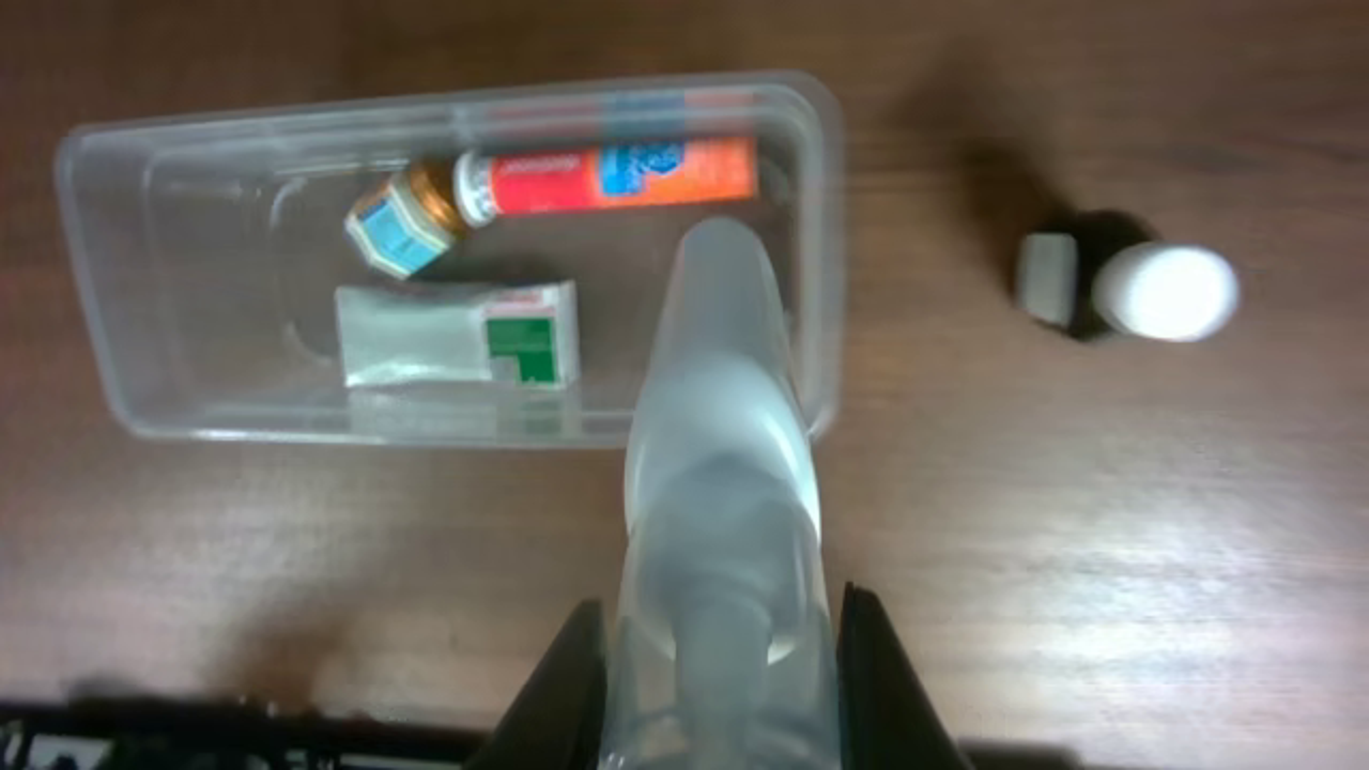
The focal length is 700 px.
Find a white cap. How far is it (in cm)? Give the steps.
Pixel: (1166, 289)
Opposite edges: (1161, 338), (1170, 244)
Span in the image = sqrt((1170 - 1161)**2 + (338 - 244)**2) = 94 px
Real span ~ 2.9 cm
Distance from the camera = focal length * real span / span in the image = 700 * 2.9 / 94 = 21.6 cm
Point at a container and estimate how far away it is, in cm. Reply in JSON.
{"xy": [210, 195], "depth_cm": 36.3}
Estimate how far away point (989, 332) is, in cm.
33.2
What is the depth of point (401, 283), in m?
0.37
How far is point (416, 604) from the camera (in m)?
0.43
